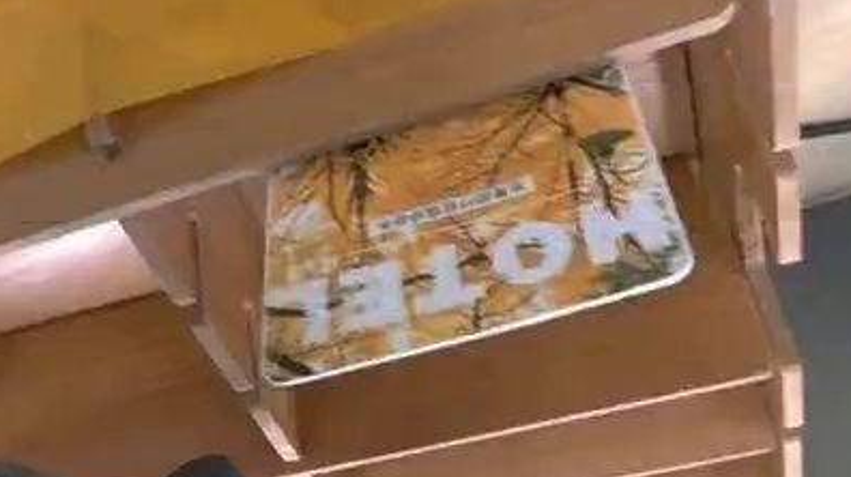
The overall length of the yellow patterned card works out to 5.4cm.
